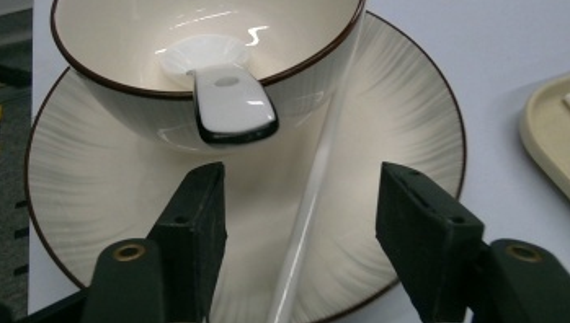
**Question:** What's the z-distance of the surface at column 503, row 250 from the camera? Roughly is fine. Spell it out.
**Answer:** sixty-seven millimetres

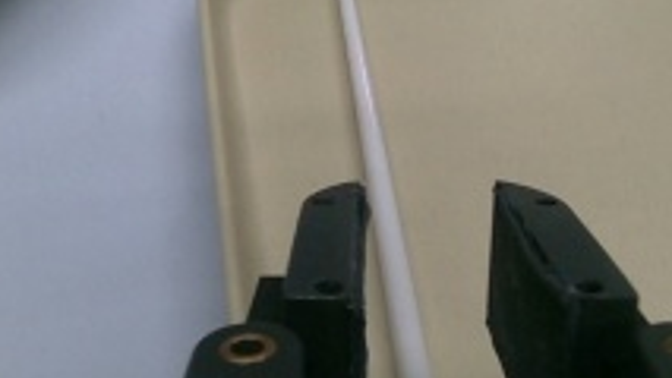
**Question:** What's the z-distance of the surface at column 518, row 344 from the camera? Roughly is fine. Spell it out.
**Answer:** eighty-seven millimetres

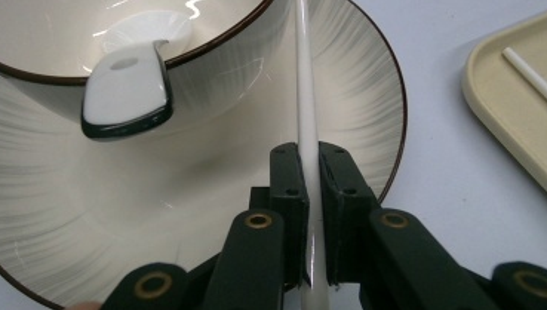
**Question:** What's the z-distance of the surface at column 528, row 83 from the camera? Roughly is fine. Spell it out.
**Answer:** one hundred sixty-five millimetres

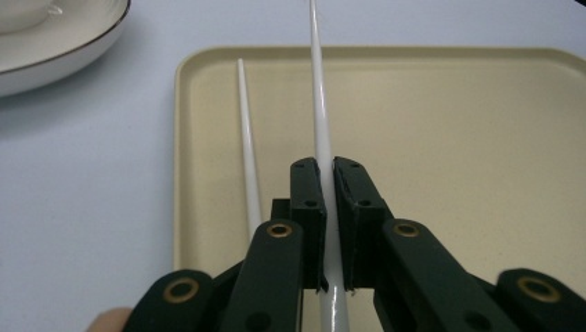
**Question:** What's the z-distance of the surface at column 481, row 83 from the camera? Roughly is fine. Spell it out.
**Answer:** two hundred fifty-six millimetres

